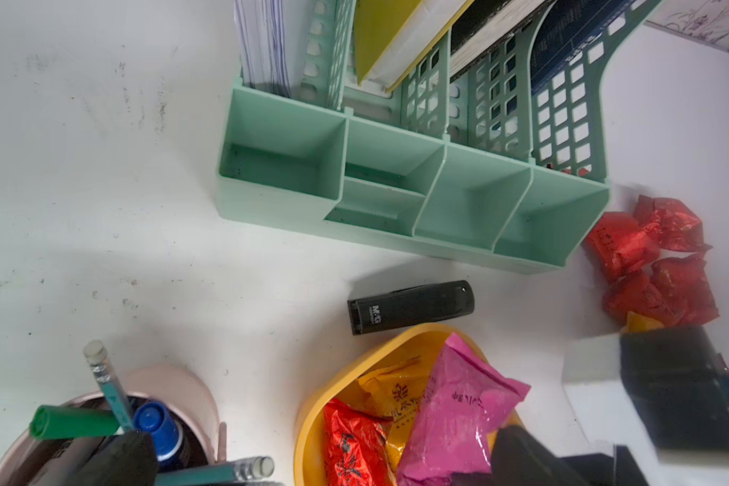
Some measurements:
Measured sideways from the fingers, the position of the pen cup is 14.2 cm to the left.
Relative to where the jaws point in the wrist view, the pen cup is 7.4 cm down.
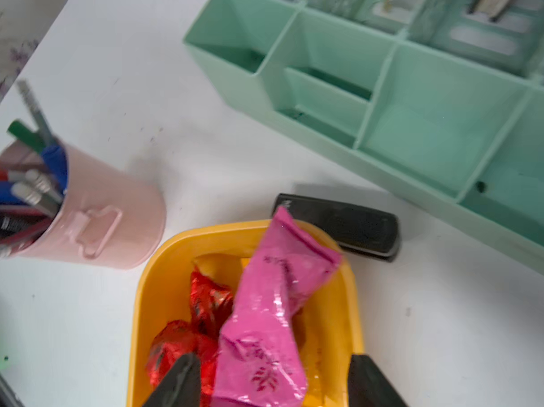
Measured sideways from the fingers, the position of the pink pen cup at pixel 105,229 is 13.0 cm to the left.
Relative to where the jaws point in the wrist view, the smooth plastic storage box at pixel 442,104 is 4.7 cm up.
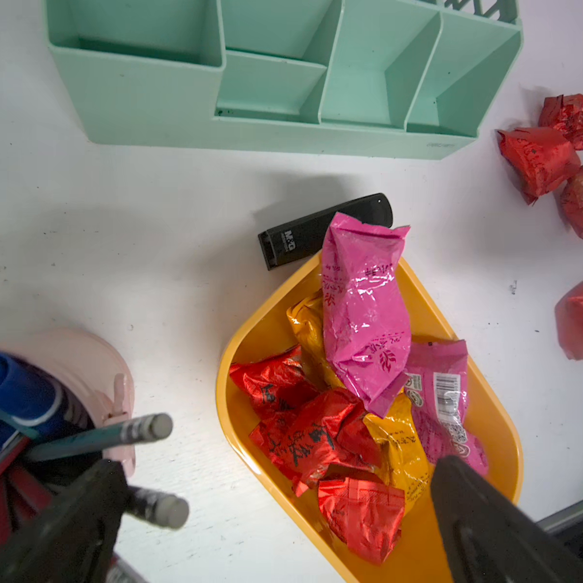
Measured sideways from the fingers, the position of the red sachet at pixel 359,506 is 5.0 cm to the right.
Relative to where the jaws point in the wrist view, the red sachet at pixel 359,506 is 12.3 cm down.
